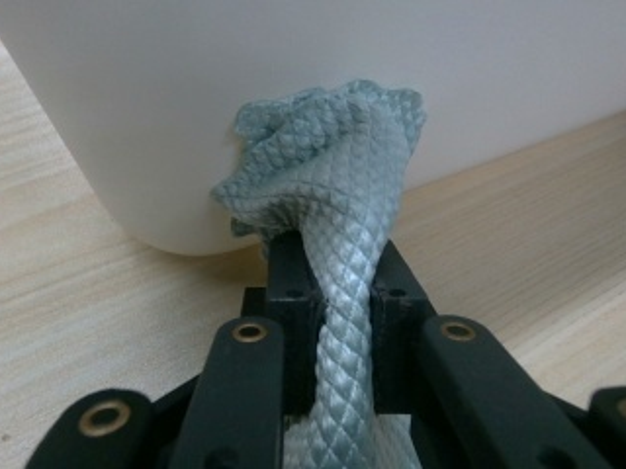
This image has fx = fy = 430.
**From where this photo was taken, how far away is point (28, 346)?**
11.8 cm.

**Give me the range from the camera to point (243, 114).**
8.2 cm.

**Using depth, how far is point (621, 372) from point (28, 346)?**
17.4 cm.

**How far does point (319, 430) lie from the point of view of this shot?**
7.5 cm.

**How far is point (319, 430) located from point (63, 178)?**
13.3 cm.

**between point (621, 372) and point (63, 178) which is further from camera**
Point (63, 178).

